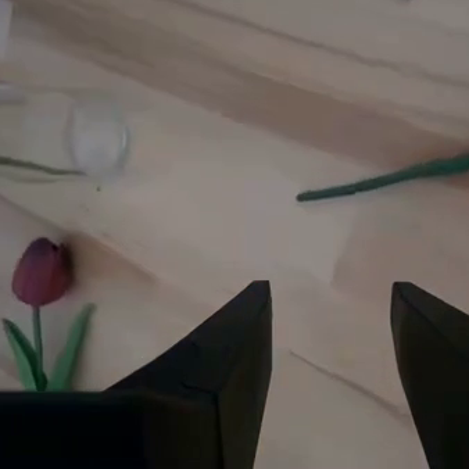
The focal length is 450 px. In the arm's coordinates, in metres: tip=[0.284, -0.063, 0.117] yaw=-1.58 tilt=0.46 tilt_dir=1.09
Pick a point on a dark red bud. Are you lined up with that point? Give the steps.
Dark red bud: at (43, 272)
Going straight down, the gripper lands at: (417, 222)
Offset right in the picture ≈ -0.228 m
Offset up in the picture ≈ -0.043 m
Picture right, in the arm's axes = (cos(yaw), sin(yaw)) = (cos(-1.58), sin(-1.58)) = (-0.009, -1.000)
Picture up, in the arm's axes = (-sin(yaw), cos(yaw)) = (1.000, -0.009)
Move = offset right × picture right + offset up × picture up = -0.228 × (-0.009, -1.000) + (-0.043) × (1.000, -0.009) = (-0.041, 0.228) m
Target = tip + move = (0.284, -0.063) + (-0.041, 0.228) = (0.243, 0.165) m
Distance to move = √((-0.041)² + 0.228²) = 0.232 m
Lined up (within 0.02 m)? 0.232 ≥ 0.02, so no
